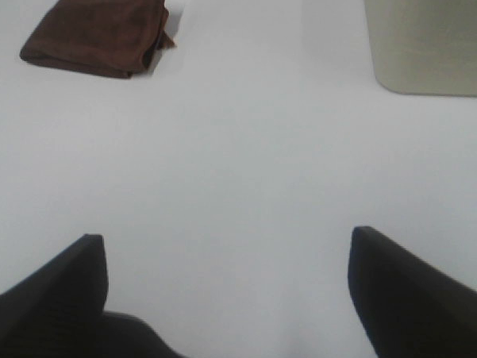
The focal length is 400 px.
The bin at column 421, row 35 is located 34 cm from the end effector's fingertips.
